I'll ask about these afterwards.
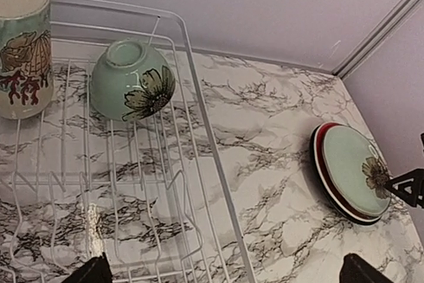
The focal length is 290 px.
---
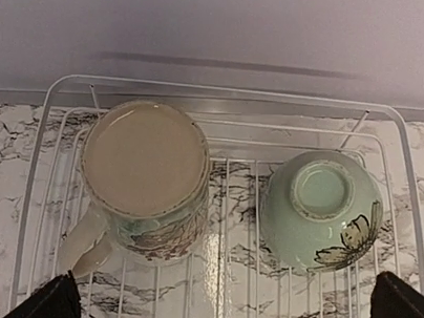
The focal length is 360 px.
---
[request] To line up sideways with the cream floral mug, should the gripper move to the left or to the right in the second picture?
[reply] left
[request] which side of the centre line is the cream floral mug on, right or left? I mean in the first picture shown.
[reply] left
